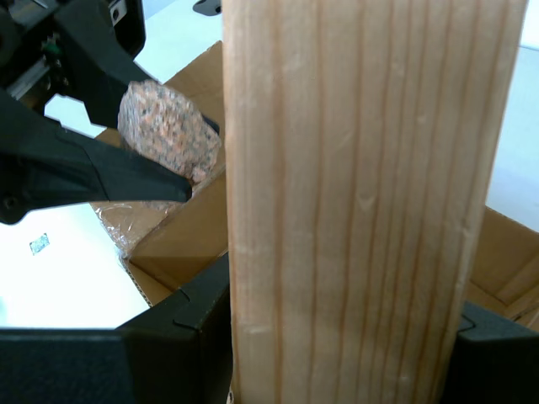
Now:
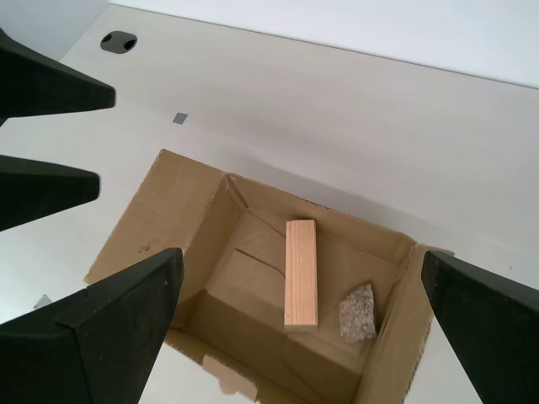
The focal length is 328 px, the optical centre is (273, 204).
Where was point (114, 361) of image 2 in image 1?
on the gripper
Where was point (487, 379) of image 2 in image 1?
on the gripper
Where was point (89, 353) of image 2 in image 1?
on the gripper
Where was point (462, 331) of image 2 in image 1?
on the gripper
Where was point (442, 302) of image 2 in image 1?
on the gripper
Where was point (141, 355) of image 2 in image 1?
on the gripper
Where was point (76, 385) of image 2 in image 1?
on the gripper
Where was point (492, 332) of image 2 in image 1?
on the gripper
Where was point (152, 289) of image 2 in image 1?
on the gripper
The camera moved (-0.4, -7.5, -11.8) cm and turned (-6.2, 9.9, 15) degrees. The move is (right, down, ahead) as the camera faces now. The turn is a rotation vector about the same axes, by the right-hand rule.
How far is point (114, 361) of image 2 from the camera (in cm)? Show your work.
In image 1: it moves with the camera, so can't triangulate
Depth ~ 7.0 cm
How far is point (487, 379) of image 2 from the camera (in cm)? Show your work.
In image 1: it moves with the camera, so can't triangulate
Depth ~ 7.8 cm
